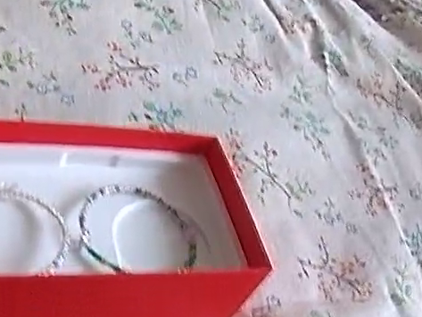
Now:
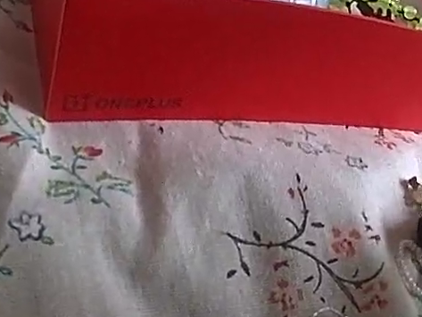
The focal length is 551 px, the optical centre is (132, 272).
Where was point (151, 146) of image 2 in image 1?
out of view
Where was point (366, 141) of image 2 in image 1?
out of view
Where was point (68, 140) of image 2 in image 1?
out of view
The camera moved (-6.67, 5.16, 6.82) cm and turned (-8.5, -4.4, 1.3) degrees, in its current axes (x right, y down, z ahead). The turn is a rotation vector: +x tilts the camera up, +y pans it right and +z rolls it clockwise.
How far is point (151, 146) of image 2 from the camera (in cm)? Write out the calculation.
In image 1: out of view, so can't triangulate
Depth by eye ≈ 17.9 cm
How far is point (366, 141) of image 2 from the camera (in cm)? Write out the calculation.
In image 1: out of view, so can't triangulate
Depth by eye ≈ 20.5 cm
